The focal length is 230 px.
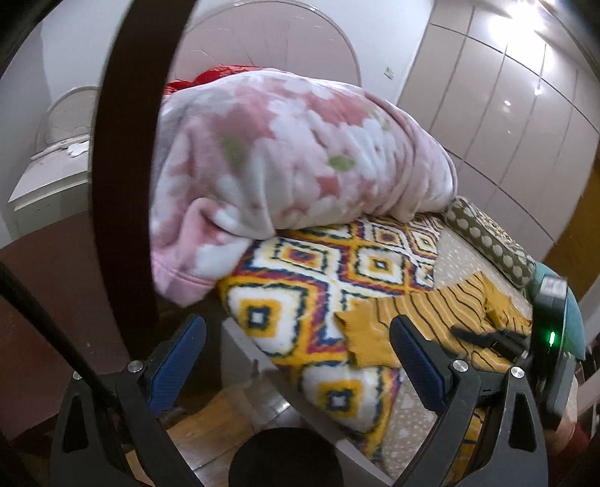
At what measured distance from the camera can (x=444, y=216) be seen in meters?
0.670

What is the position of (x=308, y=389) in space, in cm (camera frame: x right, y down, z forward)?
(1.0, 13.7, 20.0)

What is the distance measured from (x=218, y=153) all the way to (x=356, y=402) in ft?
0.997

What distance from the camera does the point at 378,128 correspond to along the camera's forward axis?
34.8cm

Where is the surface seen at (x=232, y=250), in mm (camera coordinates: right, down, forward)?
(-78, -2, 270)

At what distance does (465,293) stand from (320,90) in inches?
17.63

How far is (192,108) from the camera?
0.232m

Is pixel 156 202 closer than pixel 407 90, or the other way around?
pixel 156 202

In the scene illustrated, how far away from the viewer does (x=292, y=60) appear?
2.790 ft

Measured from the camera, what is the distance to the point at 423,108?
5.486 feet

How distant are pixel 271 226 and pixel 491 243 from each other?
70.0cm

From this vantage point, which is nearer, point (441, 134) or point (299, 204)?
point (299, 204)

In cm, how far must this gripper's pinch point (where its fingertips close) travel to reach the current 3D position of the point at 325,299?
14.9

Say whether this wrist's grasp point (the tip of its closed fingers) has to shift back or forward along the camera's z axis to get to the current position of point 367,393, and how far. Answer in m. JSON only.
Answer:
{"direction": "forward", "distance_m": 0.060}

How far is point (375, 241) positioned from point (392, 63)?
1980mm

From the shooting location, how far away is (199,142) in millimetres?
231

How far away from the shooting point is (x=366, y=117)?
0.337 meters

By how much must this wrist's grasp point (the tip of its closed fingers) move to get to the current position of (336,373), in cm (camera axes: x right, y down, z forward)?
(3.8, 8.5, 7.3)

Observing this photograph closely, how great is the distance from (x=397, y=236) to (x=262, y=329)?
37.9 centimetres

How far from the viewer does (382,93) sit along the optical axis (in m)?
1.582

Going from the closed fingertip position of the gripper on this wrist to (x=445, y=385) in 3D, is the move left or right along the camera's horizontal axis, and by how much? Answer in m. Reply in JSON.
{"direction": "right", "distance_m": 0.050}

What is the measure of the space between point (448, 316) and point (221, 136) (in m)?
0.417

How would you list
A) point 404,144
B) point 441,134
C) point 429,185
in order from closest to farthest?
point 404,144 < point 429,185 < point 441,134

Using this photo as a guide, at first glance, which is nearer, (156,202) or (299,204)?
(156,202)

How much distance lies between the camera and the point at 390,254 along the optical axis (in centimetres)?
39.5

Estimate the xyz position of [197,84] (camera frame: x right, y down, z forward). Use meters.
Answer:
(-0.367, -0.614, 0.620)

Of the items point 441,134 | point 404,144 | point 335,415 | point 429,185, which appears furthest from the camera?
point 441,134
